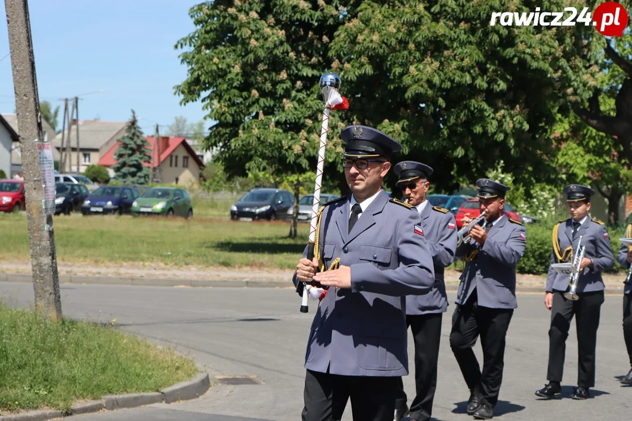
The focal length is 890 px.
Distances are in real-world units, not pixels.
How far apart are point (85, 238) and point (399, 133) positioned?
1011 centimetres

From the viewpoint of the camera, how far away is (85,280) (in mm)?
17734

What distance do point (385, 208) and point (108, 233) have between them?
25.7 metres

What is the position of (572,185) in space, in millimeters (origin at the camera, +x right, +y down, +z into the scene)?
(2545, -247, 8828)

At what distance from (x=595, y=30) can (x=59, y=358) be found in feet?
63.5

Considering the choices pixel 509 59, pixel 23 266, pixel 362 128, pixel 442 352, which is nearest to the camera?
pixel 362 128

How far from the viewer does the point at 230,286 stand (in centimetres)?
1811

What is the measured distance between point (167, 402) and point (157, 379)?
243 mm

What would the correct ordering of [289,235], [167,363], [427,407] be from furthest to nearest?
[289,235] > [167,363] > [427,407]

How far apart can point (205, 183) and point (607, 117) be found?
48401 millimetres

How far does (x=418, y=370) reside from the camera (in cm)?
679

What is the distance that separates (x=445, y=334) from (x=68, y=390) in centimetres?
677

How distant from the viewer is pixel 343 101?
188 inches

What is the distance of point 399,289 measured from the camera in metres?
4.31

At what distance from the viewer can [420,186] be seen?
7.06 m

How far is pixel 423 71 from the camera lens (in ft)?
69.5

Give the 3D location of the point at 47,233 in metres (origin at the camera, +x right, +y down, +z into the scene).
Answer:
(-2.77, 0.24, 9.18)

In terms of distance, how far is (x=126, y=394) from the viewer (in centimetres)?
742

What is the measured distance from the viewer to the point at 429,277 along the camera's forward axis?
4.39m

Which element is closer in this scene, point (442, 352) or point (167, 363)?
point (167, 363)

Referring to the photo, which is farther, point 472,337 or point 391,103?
point 391,103

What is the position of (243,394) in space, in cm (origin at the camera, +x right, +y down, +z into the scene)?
(-68, 174, 840)

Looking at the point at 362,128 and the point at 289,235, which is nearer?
the point at 362,128
